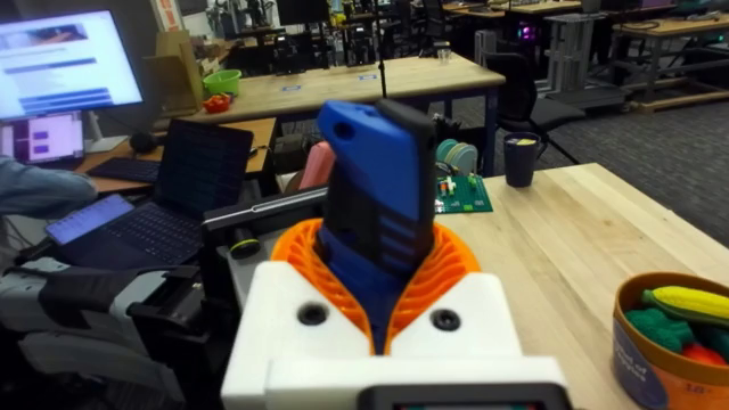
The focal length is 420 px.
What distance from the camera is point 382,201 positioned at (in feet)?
0.392

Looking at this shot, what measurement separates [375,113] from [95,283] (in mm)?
374

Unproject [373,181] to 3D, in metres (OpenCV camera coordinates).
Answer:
(0.001, -0.005, 0.119)

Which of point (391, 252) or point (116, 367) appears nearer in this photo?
point (391, 252)

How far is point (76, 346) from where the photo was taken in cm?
41.3

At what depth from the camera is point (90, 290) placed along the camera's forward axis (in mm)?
370

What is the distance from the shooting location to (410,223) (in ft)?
0.390

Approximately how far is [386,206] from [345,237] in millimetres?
18

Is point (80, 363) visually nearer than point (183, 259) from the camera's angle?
Yes

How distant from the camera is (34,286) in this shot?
394mm

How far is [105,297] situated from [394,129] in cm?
35.6

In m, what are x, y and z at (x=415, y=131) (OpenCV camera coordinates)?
(0.012, -0.018, 0.111)

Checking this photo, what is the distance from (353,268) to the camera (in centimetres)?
13.0

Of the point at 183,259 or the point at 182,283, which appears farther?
the point at 183,259

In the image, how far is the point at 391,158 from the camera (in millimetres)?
114

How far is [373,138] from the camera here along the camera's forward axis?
0.374 ft

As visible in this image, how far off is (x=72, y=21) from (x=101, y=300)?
5.062ft
